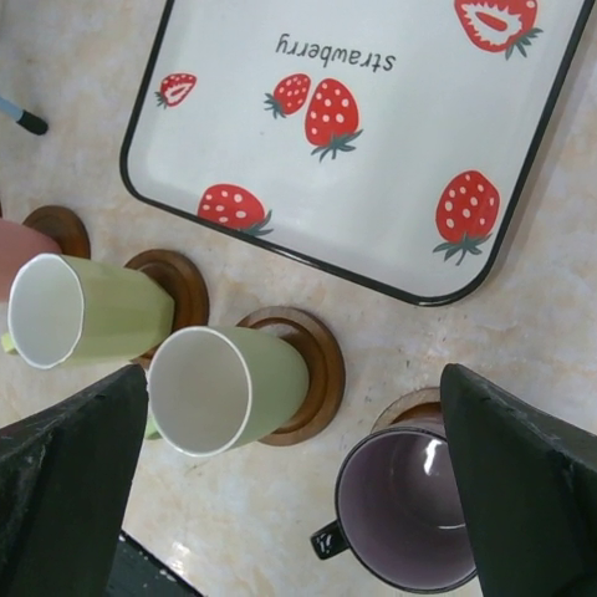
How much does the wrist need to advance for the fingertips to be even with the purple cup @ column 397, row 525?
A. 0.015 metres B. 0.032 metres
B
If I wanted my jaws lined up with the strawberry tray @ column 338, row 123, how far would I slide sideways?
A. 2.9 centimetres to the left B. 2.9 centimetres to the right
B
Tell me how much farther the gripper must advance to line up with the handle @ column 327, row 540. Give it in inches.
0.7 inches
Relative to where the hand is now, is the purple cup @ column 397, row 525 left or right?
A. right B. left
A
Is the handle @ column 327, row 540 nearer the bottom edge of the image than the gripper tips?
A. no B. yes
B
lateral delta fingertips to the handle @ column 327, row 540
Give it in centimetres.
1.6 centimetres to the right
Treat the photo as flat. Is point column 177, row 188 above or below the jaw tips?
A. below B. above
B
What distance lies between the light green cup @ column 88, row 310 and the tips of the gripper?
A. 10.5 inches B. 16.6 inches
A
